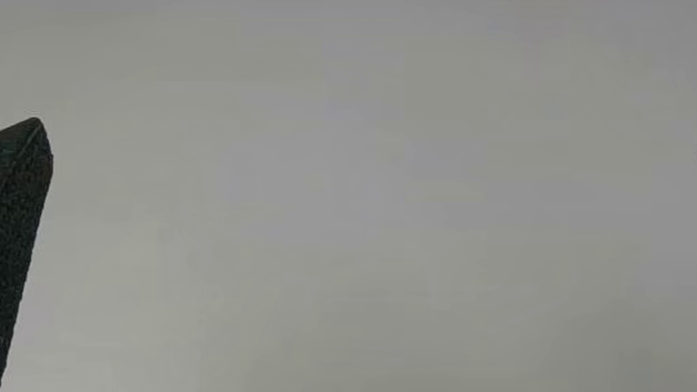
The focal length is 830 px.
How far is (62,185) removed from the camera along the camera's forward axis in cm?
31.6

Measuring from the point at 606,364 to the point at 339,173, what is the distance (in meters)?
0.119

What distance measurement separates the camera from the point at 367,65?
0.373 metres

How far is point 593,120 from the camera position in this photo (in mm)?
343

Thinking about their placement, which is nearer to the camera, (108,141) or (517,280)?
(517,280)

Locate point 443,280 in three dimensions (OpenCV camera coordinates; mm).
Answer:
(31, 28, 280)

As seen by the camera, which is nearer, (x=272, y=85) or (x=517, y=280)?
(x=517, y=280)

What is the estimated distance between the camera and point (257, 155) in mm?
328

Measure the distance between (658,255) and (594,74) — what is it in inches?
4.26

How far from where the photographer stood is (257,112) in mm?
348

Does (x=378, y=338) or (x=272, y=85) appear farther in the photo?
(x=272, y=85)

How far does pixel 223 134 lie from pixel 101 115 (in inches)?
2.18

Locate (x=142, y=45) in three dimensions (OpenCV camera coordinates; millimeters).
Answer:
(-97, -71, 386)

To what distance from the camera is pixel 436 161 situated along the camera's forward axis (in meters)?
0.325

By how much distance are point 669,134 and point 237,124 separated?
6.86 inches

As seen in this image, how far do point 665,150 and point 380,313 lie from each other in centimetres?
14.0

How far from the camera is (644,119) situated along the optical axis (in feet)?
1.129

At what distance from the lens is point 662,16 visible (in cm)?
40.2

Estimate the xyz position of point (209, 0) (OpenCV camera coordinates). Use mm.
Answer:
(-71, -99, 415)

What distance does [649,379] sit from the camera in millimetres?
252

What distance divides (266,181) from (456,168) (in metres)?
0.073
